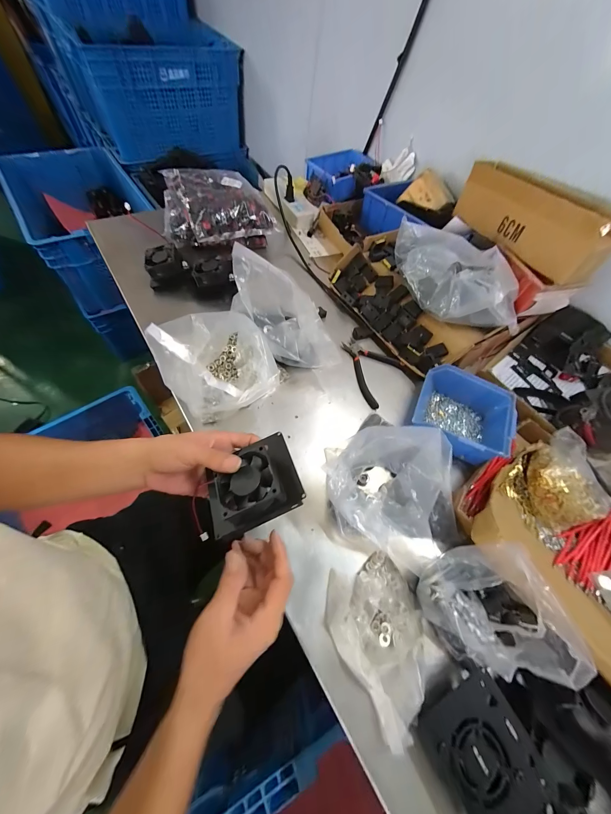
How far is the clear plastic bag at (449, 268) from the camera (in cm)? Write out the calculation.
Edge pixels: (395, 261), (518, 295)
Real size ≈ 22.7 cm
Size in pixels = √((518 - 395)² + (295 - 261)²) = 128 px
Focal length ≈ 270 px
Depth = focal length · real size / size in pixels = 270 · 22.7 / 128 = 47.9 cm
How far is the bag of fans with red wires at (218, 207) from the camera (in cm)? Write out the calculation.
Edge pixels: (164, 220), (275, 221)
Real size ≈ 24.5 cm
Size in pixels = √((275 - 164)² + (221 - 220)²) = 111 px
Depth = focal length · real size / size in pixels = 270 · 24.5 / 111 = 59.6 cm
